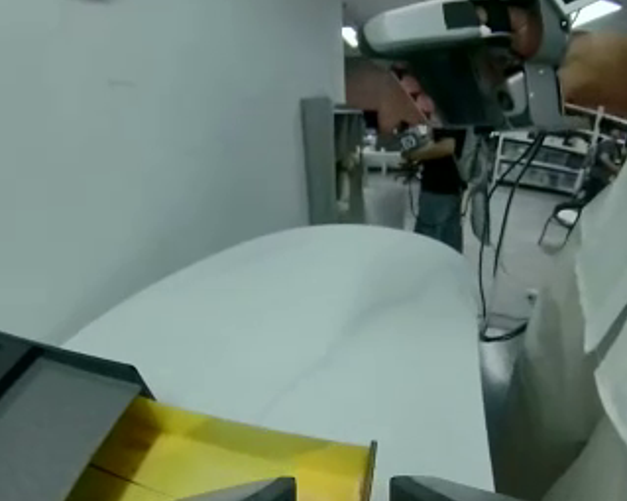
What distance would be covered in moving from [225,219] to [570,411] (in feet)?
2.621

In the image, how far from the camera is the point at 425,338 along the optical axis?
286 mm

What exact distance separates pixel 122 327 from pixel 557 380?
0.551 metres

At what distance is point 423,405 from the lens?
0.681 feet

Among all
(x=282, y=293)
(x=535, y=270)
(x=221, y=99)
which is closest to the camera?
(x=282, y=293)

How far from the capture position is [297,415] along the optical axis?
0.701ft

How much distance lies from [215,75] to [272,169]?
0.390m

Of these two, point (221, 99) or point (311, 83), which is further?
point (311, 83)

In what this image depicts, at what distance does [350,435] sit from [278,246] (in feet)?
1.358

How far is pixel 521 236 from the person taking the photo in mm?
2879

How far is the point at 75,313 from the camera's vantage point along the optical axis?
1.238ft

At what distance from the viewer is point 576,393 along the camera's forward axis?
20.9cm

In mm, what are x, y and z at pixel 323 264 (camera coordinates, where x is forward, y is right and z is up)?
(477, 15, -21)

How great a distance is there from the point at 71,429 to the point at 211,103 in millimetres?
734

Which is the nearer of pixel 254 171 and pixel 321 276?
pixel 321 276

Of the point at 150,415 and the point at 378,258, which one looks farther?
the point at 378,258

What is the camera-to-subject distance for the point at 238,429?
0.562 feet

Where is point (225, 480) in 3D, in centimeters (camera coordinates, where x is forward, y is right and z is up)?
(15.7, -6.4, -15.0)

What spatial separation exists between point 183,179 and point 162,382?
477 millimetres

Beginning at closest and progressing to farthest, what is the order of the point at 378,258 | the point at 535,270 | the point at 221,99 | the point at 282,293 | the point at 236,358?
the point at 236,358, the point at 282,293, the point at 378,258, the point at 221,99, the point at 535,270

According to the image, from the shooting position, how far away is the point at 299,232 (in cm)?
62.8

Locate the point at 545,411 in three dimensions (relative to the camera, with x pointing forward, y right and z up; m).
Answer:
(0.248, 0.269, -0.170)

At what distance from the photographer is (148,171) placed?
0.535 metres
